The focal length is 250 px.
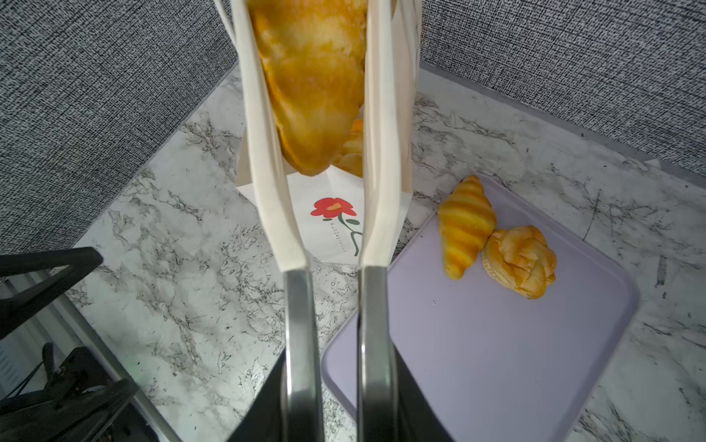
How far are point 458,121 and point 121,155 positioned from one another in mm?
681

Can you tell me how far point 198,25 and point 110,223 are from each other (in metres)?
0.42

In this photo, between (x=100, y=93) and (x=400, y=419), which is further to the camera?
(x=100, y=93)

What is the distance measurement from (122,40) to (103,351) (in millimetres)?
496

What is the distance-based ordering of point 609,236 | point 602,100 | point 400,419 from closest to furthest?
point 400,419 → point 609,236 → point 602,100

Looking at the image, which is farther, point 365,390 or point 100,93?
point 100,93

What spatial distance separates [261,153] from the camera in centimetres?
7.8

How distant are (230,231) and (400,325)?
0.32 m

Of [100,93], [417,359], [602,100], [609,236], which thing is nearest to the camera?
[417,359]

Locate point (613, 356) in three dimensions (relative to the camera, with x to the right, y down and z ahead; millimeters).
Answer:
(334, 166, 305)

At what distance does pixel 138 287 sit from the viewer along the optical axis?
42.3 centimetres

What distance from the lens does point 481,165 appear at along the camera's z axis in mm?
416

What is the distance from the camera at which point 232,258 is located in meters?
0.42

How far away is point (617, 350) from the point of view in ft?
1.01

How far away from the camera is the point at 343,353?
0.35 metres

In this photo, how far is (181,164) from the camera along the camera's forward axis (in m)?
0.49

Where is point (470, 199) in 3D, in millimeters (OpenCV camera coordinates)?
(183, -17, 354)

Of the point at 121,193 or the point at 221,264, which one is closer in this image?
the point at 221,264

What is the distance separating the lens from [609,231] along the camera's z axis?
362 millimetres

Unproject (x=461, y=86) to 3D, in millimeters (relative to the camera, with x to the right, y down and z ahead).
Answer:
(227, -225, 472)

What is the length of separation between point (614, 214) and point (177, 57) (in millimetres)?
830

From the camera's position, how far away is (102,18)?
15.98 inches

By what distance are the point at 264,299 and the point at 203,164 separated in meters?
0.28
